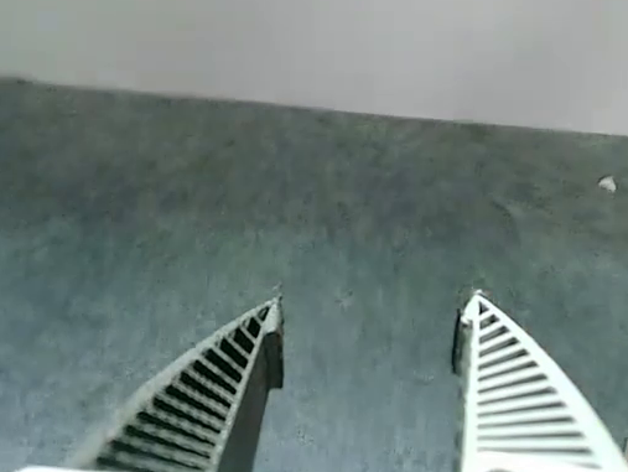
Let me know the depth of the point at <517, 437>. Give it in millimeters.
88 mm, roughly.
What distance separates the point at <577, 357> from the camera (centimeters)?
The depth is 34.4 cm.
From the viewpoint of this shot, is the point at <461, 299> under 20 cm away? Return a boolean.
False
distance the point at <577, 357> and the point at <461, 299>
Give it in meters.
Looks like 0.076 m.
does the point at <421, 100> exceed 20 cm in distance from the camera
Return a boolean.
True
